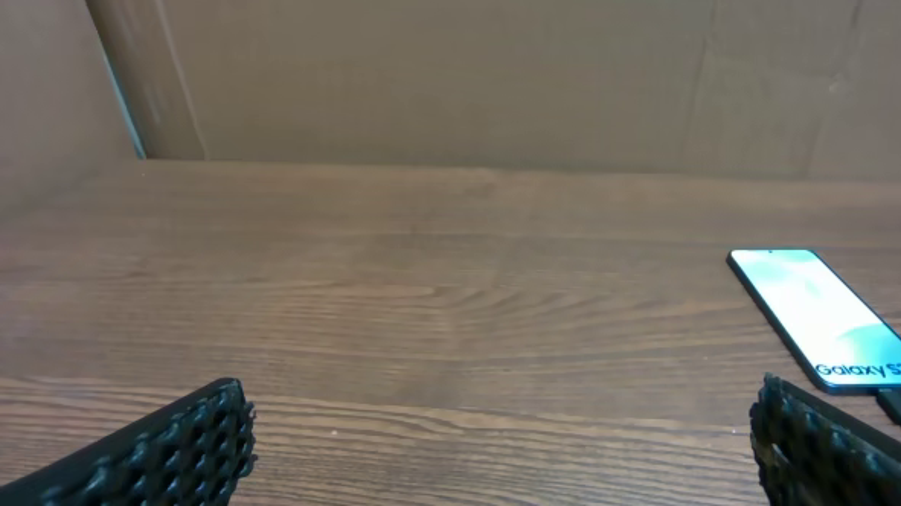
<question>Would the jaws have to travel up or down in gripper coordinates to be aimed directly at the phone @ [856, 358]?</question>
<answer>down</answer>
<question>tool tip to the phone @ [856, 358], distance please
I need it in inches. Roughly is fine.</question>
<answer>13</answer>
